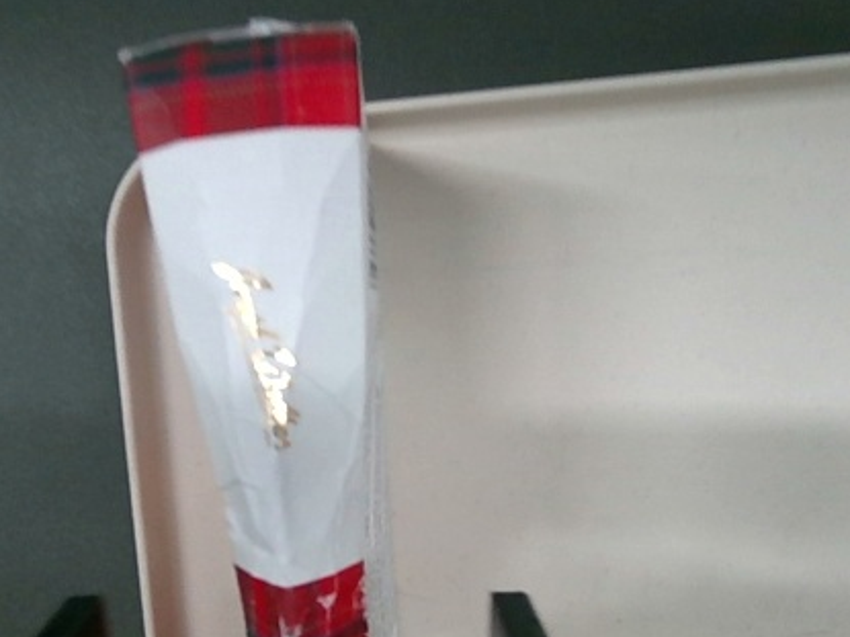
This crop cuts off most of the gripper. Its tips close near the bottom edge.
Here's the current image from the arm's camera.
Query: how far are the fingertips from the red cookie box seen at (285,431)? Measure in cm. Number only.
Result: 5
